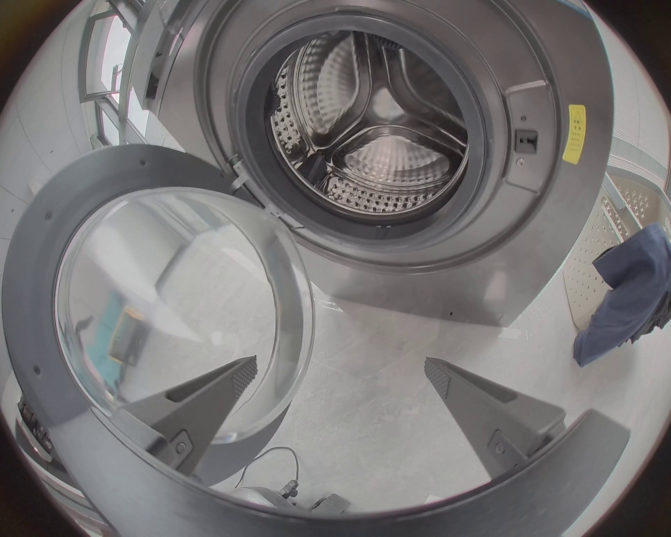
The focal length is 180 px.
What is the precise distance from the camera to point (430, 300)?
0.38 metres

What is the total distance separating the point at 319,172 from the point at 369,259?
0.30 m

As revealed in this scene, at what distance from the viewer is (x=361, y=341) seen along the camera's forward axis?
0.54 metres

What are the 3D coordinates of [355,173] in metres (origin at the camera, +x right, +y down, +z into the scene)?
(0.056, -0.281, 0.499)

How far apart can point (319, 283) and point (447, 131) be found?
545 millimetres

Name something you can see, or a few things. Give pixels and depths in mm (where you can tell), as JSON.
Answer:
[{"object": "blue garment", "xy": [629, 294]}, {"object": "drum", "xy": [369, 132], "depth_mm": 393}]

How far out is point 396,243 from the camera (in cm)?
28.2

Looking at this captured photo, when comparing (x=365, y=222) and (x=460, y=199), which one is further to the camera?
(x=365, y=222)

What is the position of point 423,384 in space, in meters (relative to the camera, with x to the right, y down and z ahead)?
(0.225, 0.298, 0.389)

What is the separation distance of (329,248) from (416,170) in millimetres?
311

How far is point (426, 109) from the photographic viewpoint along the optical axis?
0.29m

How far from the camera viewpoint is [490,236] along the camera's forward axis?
186 millimetres

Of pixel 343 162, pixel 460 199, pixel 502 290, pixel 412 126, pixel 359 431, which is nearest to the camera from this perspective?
pixel 460 199

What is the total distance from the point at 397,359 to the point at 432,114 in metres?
0.61

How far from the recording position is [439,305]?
38.8 cm

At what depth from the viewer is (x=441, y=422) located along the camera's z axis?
31.3 cm

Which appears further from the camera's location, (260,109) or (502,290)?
(502,290)

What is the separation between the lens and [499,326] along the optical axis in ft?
1.18
